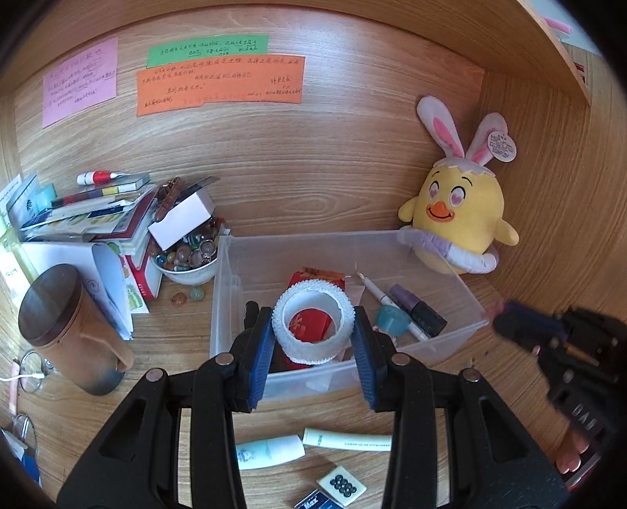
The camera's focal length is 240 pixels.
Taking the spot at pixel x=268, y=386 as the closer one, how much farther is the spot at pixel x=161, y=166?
0.104 metres
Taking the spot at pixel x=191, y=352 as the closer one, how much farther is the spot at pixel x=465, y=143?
0.126 metres
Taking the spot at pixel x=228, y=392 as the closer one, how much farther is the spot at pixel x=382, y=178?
0.300 metres
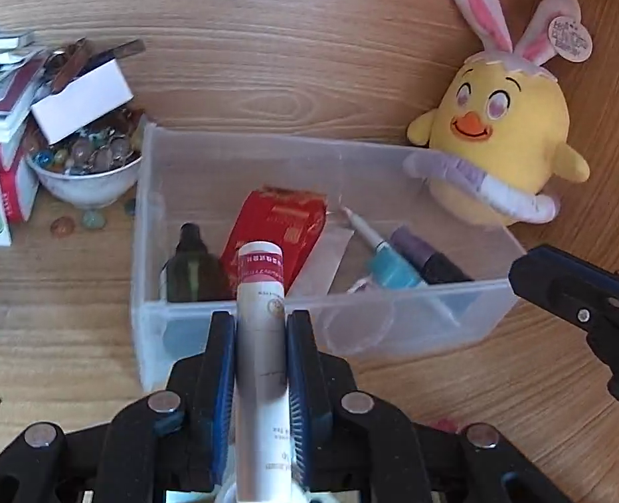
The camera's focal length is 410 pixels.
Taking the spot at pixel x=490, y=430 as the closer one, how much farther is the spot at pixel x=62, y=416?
0.110 metres
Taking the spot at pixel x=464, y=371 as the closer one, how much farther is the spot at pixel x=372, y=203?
0.102 metres
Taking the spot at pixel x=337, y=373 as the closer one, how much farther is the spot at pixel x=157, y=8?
0.185 metres
